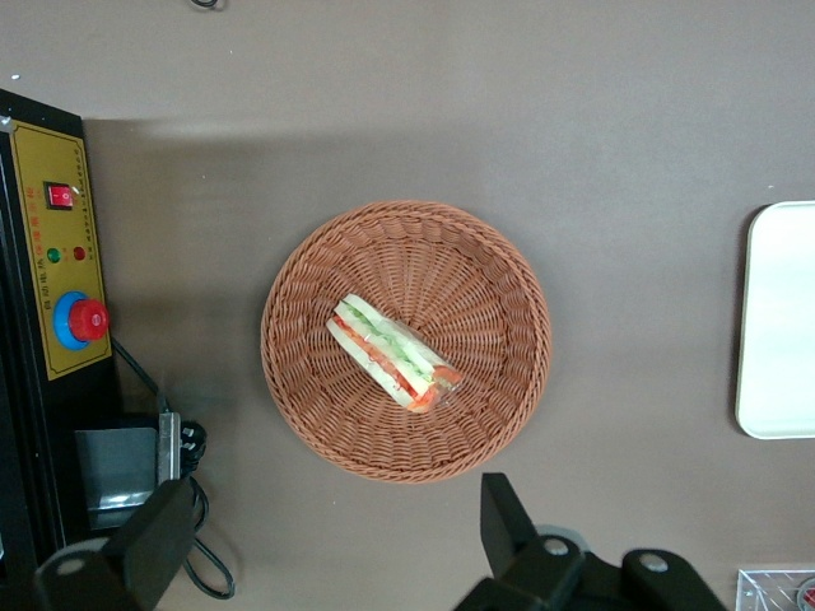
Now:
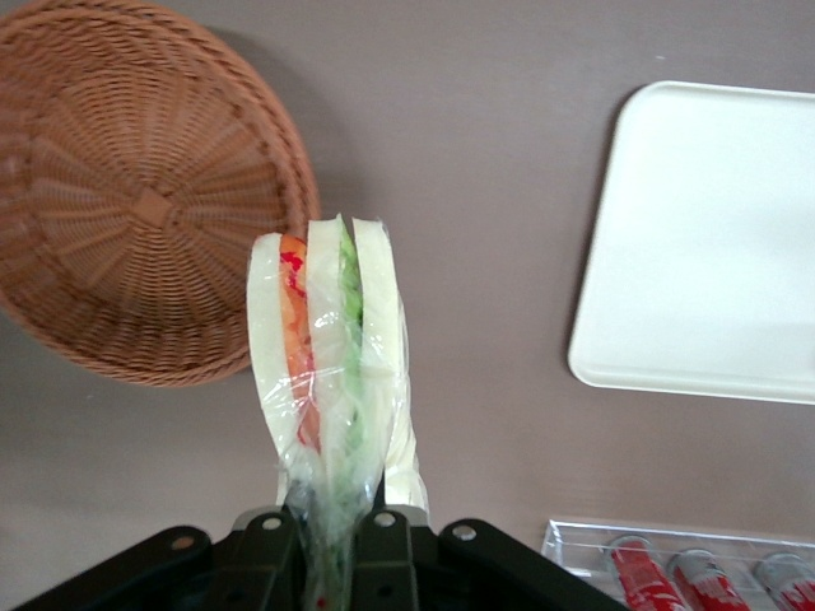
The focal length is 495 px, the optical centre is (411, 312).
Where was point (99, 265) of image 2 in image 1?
[359, 389]
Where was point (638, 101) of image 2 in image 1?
[762, 218]
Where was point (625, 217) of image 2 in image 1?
[764, 301]
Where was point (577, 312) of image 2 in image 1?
[737, 380]
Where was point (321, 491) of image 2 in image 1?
moved
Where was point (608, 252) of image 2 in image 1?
[755, 330]
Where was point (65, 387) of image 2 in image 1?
[315, 496]
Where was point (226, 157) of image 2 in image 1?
[463, 295]
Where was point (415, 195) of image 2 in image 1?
[600, 305]
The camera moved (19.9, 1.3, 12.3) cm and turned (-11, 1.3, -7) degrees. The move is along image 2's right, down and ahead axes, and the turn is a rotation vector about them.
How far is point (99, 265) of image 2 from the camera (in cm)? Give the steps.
In image 1: (359, 389)
Lens distortion: small
With the camera's turn undone = (359, 389) rotated by (11, -1.3, 7) degrees = (345, 286)
Parallax in x = 345 - 99 = 246 px
Pixels from centre = 345 - 411 = -66 px
Depth = (focal length · move right - pixels from centre · move ahead) / parallax = (495 · 19.9 - (-66) · 12.3) / 246 = (9850.5 - (-811.8)) / 246 = 10662.3 / 246 = 43.3 cm
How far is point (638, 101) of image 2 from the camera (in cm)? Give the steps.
In image 1: (762, 218)
Lens distortion: small
With the camera's turn undone = (762, 218) rotated by (11, -1.3, 7) degrees = (777, 163)
Parallax in x = 777 - 638 = 139 px
Pixels from centre = 777 - 411 = 366 px
Depth = (focal length · move right - pixels from centre · move ahead) / parallax = (495 · 19.9 - 366 · 12.3) / 139 = (9850.5 - 4501.8) / 139 = 5348.7 / 139 = 38.5 cm
